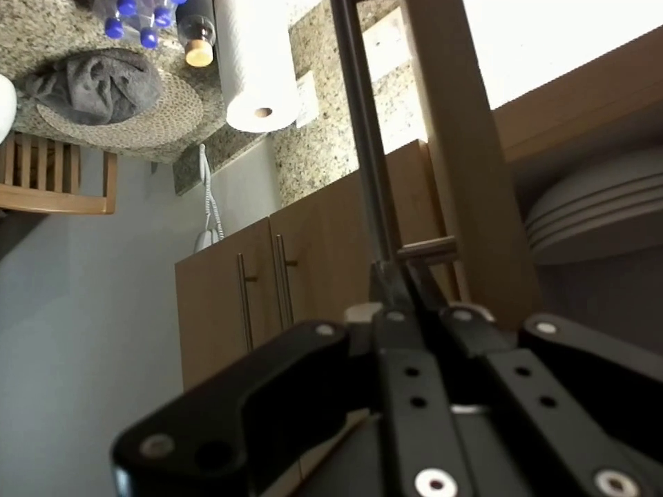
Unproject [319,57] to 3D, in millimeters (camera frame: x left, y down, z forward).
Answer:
(28, -430, 1140)

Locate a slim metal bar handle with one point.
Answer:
(368, 138)

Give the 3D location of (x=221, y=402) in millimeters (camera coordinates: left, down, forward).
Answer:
(21, 29, 96)

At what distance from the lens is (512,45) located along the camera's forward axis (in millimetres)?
846

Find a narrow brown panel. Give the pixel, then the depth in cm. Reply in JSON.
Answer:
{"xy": [469, 152], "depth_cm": 19.1}

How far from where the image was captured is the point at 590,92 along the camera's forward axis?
0.482m

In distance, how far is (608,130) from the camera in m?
0.483

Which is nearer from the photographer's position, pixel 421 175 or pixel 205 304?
pixel 421 175

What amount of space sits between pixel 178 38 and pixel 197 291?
1.591 ft

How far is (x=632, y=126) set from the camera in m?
0.480

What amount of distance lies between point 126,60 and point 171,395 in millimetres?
947

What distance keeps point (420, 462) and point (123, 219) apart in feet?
6.103

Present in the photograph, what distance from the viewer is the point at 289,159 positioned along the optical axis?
1.173 metres

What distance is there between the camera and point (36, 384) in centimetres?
220.4

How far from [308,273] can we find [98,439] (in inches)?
59.13

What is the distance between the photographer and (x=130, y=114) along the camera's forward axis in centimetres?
113.8

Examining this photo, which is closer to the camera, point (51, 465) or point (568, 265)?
point (568, 265)

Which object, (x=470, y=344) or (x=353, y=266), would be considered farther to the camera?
(x=353, y=266)

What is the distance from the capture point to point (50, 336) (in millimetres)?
2155
